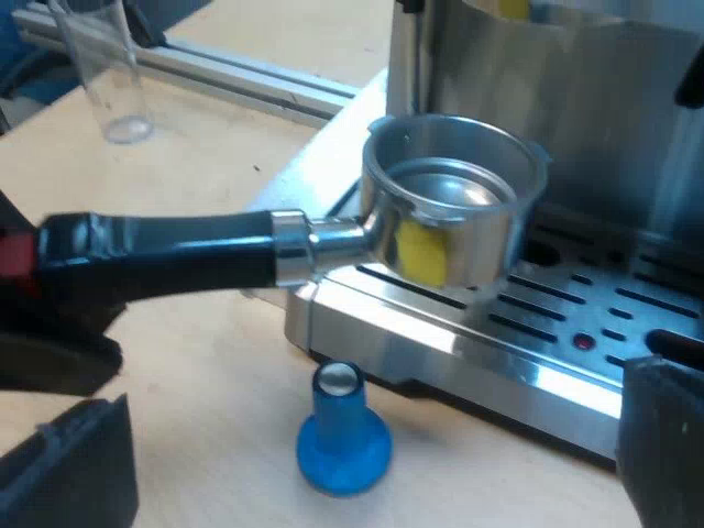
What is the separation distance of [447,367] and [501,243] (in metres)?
0.15

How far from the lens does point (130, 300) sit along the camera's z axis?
21.1 cm

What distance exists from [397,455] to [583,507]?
9.6 centimetres

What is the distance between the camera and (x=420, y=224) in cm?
20.1

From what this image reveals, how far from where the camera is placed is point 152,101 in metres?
0.61

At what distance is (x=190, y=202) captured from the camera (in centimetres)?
51.2

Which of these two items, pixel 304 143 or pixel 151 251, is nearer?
pixel 151 251

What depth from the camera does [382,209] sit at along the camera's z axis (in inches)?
8.21

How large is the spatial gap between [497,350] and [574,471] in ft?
0.25

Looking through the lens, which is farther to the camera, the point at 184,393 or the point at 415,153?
the point at 184,393

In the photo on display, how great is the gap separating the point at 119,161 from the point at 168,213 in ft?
0.28

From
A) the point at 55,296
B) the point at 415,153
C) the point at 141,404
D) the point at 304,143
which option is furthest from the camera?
the point at 304,143

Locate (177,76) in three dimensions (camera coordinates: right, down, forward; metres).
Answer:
(-0.169, -0.184, 0.622)

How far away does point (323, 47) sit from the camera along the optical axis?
67.5 cm

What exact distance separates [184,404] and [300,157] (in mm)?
182

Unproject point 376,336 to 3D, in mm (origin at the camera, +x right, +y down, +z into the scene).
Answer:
(8, 32, 359)

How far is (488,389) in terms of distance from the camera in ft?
1.12

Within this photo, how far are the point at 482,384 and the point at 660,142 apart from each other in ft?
0.52

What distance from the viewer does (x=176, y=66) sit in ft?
2.01

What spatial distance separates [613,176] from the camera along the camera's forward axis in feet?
1.25

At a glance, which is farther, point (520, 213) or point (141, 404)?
point (141, 404)

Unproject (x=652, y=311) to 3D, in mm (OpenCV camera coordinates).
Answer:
(151, 19, 352)

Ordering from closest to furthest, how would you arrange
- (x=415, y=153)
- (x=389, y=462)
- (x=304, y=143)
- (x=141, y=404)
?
(x=415, y=153) < (x=389, y=462) < (x=141, y=404) < (x=304, y=143)
